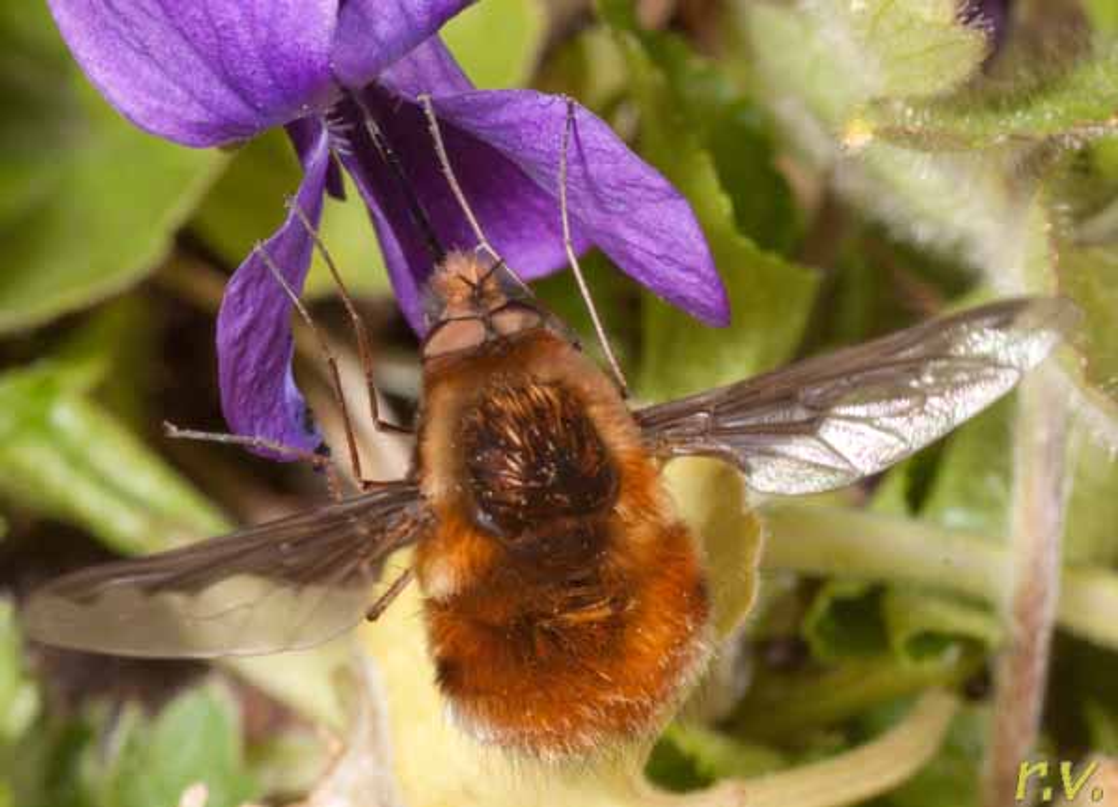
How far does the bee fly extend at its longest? Around 1.0 in long.
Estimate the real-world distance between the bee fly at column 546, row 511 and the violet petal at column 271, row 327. Estimated: 0.4 in.
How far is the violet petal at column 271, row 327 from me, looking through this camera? That's 2.7 in.
